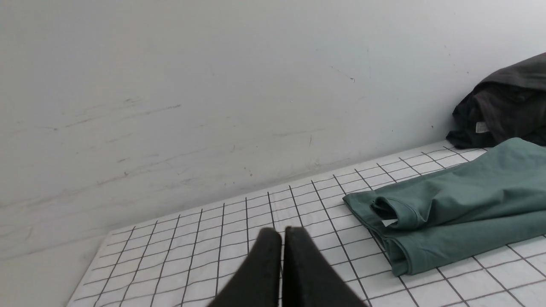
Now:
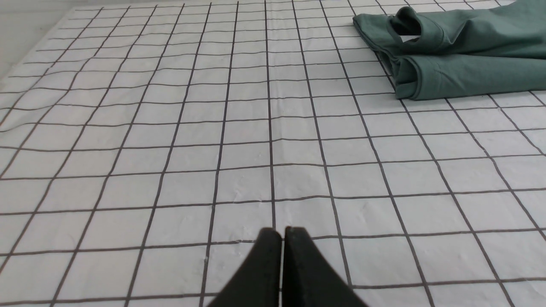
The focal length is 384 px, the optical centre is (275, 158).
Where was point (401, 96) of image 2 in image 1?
[398, 274]
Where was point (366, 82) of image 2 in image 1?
[366, 263]
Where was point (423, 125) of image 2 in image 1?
[422, 301]
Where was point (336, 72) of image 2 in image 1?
[339, 256]
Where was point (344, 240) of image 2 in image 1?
out of view
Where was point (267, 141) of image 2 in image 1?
out of view
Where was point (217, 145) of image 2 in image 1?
out of view
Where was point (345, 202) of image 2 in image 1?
out of view
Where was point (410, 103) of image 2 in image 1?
[408, 279]
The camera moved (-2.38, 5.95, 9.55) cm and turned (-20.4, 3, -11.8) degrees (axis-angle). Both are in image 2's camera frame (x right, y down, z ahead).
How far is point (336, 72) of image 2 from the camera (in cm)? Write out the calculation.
Match in image 1: (339, 256)
Lens distortion: small
With the camera's turn undone = (339, 256) rotated by (20.4, -3, 11.8) degrees = (310, 126)
Parallax in y = 126 - 72 = 54 px
Pixels from centre = 126 - 158 = -32 px
Depth = (focal length · move down - pixels from centre · move ahead) / parallax = (384 · 5.95 - (-32) · 9.55) / 54 = (2284.8 - (-305.6)) / 54 = 2590.4 / 54 = 48.0 cm
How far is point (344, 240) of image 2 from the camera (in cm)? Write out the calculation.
Match in image 1: out of view, so can't triangulate
Depth by eye ≈ 28.1 cm
